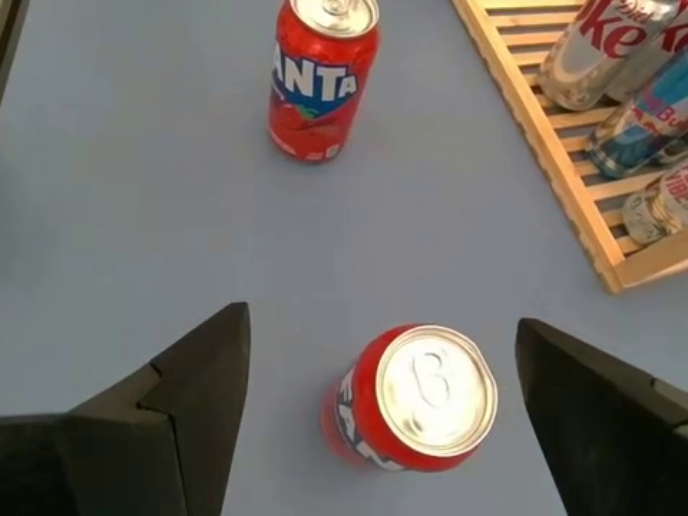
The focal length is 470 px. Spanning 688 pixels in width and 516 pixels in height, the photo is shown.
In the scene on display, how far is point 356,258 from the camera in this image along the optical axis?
346 millimetres

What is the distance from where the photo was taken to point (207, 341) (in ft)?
0.254

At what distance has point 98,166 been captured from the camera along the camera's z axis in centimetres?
33.3

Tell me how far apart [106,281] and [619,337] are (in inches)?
14.99

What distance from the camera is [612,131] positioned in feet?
1.326

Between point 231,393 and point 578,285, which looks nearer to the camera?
point 231,393

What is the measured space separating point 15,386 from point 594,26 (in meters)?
0.492

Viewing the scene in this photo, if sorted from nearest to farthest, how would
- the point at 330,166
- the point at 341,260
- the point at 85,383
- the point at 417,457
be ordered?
the point at 417,457
the point at 85,383
the point at 341,260
the point at 330,166

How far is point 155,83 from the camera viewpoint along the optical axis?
14.63 inches

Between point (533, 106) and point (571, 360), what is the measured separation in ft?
1.308

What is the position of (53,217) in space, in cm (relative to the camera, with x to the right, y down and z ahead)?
(-19.2, -2.7, 31.1)

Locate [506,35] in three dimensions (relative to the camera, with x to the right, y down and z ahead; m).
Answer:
(0.170, -0.233, 0.485)

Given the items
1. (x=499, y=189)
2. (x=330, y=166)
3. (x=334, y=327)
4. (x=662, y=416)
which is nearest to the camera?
(x=662, y=416)

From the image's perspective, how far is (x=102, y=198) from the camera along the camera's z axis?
0.324 metres

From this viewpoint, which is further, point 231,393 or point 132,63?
point 132,63

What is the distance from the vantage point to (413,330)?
0.670 feet

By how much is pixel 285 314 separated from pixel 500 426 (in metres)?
0.165

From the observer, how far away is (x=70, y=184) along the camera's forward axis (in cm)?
32.3

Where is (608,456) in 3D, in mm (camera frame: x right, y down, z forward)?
(46, 35, 81)

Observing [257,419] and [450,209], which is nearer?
[257,419]

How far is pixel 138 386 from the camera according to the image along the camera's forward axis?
0.202 feet

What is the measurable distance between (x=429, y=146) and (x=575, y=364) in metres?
0.338

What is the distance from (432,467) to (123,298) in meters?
0.215
